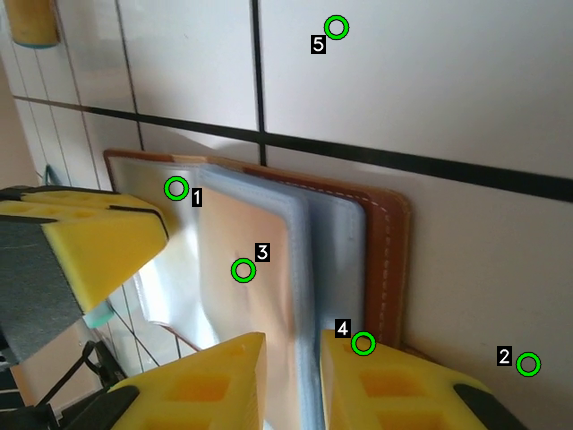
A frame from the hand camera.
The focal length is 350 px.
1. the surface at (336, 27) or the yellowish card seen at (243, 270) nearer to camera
I'd say the surface at (336, 27).
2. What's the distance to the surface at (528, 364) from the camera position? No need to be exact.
Somewhere near 70 millimeters.
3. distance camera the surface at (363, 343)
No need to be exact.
Around 80 millimeters.
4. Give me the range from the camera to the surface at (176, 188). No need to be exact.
Somewhere near 141 millimeters.
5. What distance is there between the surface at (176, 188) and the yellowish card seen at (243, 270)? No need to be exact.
Around 50 millimeters.
